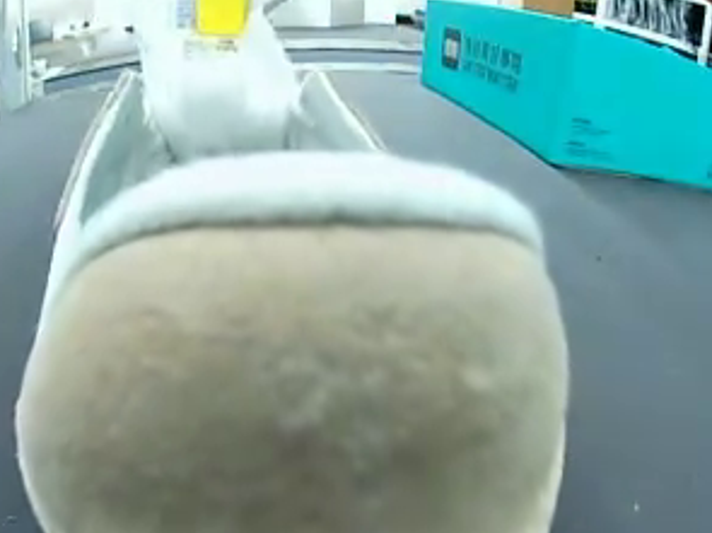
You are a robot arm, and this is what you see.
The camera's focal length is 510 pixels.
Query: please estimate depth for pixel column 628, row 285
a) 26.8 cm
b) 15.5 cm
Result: a
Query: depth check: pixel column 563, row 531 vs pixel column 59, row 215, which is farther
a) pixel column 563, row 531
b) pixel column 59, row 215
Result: b
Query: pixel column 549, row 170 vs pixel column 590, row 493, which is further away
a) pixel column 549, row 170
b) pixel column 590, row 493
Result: a
